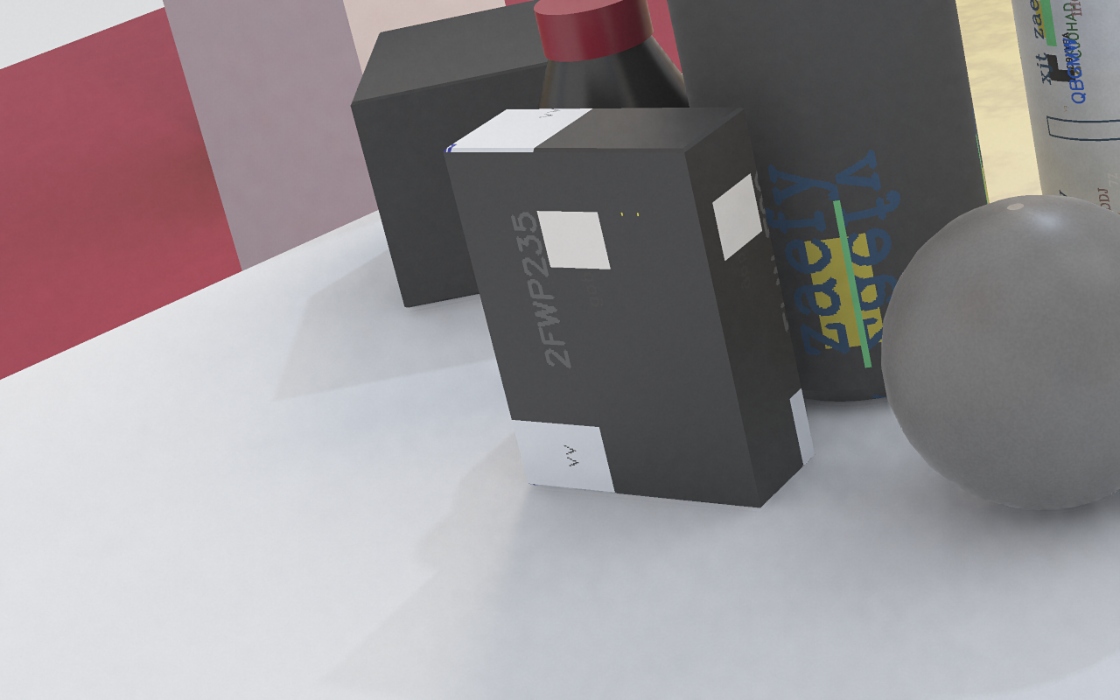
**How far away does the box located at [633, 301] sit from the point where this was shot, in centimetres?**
59 cm.

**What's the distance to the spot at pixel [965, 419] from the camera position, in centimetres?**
53 cm.

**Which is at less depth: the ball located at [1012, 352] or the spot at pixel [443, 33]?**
The ball located at [1012, 352].

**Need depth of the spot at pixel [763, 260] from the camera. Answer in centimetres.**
59 cm.

